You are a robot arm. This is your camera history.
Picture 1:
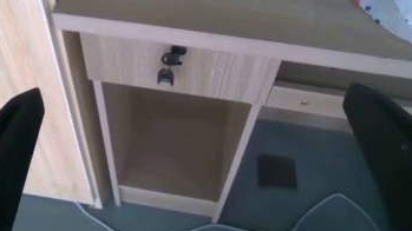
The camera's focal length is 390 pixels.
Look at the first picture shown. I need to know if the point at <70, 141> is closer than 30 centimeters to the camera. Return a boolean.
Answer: false
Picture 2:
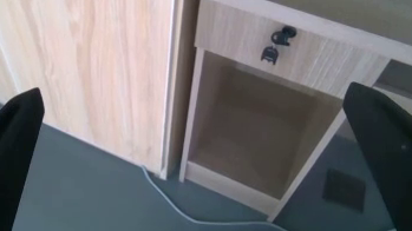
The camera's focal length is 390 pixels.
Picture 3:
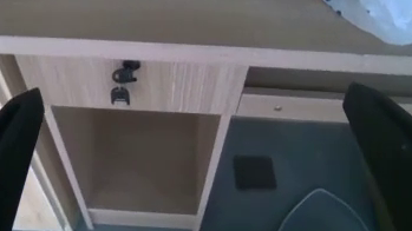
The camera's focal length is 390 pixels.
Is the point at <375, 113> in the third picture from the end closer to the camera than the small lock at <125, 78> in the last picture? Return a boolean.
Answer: true
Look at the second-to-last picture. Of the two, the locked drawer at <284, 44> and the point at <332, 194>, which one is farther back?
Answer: the point at <332, 194>
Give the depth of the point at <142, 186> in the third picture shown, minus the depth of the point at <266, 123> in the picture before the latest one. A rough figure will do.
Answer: -22 centimeters
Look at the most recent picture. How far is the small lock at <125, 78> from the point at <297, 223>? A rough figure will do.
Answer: 79 centimeters
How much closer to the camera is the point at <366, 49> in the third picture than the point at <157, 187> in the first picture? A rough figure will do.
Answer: 52 centimeters
